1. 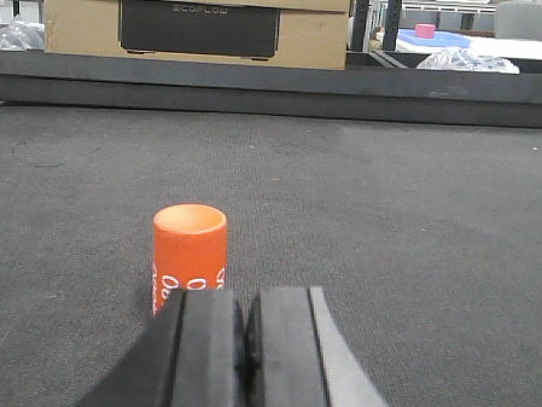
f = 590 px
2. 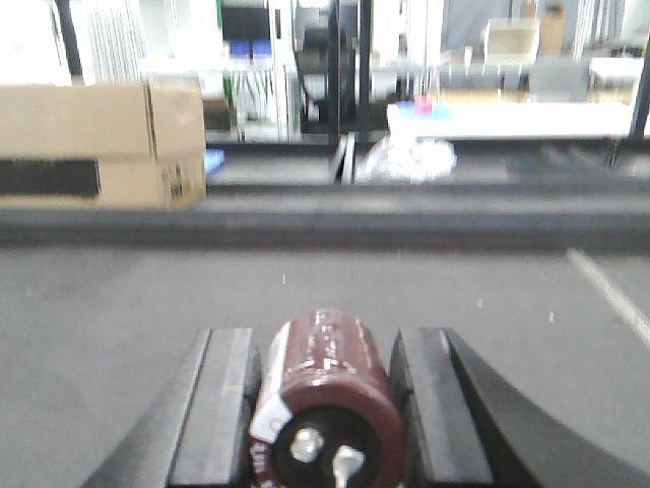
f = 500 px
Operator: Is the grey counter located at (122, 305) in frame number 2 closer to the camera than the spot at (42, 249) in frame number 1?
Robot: No.
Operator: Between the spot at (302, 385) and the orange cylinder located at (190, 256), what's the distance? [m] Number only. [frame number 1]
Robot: 0.275
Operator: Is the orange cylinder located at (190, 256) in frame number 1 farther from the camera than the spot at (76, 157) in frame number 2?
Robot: No.
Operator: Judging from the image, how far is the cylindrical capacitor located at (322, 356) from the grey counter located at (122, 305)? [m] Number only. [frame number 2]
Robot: 0.711
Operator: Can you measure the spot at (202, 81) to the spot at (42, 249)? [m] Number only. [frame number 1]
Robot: 0.447
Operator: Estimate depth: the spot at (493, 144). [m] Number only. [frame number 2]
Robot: 1.654
